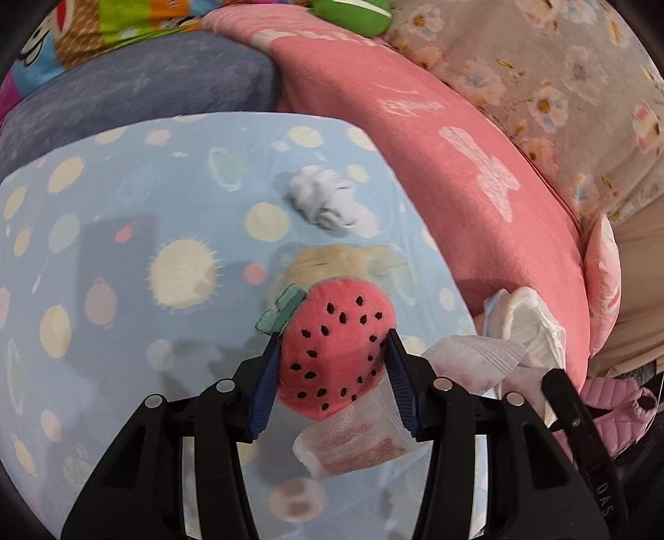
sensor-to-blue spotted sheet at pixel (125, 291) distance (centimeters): 15.8
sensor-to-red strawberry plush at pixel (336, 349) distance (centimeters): 10.4
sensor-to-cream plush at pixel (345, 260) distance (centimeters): 19.1
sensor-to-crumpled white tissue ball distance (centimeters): 23.0
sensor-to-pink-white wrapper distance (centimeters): 9.5
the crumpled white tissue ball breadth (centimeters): 6.9
